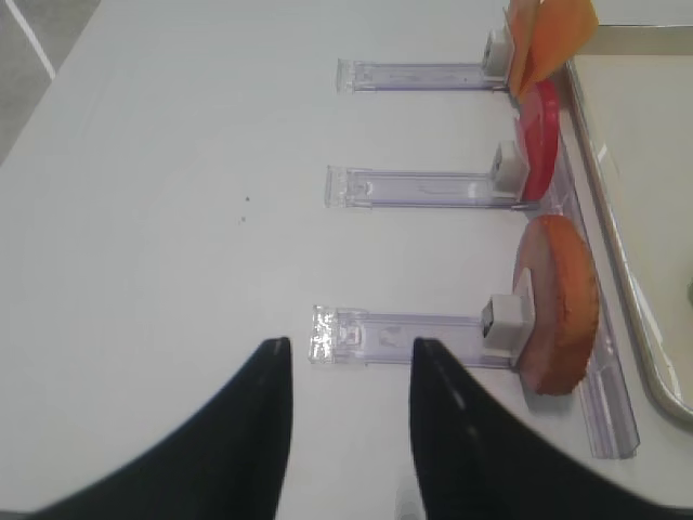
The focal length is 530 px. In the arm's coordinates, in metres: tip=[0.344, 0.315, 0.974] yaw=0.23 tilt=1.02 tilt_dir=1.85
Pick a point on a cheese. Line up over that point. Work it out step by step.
Cheese: pixel (547, 33)
Where the gripper would land: (377, 516)
Gap right in the picture ≈ 0.152 m
Gap up in the picture ≈ 0.333 m
Picture right, in the arm's axes = (cos(yaw), sin(yaw)) = (cos(0.23), sin(0.23)) = (0.974, 0.228)
Picture up, in the arm's axes = (-sin(yaw), cos(yaw)) = (-0.228, 0.974)
Move = gap right * picture right + gap up * picture up = 0.152 * (0.974, 0.228) + 0.333 * (-0.228, 0.974) = (0.072, 0.359) m
Goal = tip + move = (0.344, 0.315) + (0.072, 0.359) = (0.416, 0.674) m
Length of the move = sqrt(0.072^2 + 0.359^2) = 0.366 m
Lined up before moving (within 0.02 m)? 0.366 >= 0.02, so no
